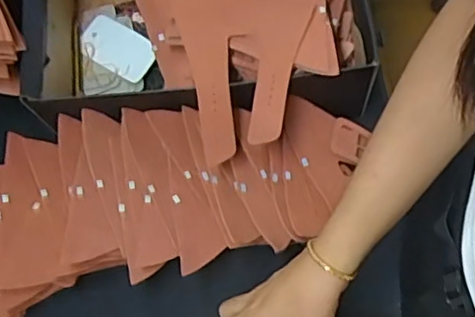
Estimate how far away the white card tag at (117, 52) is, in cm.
67.2
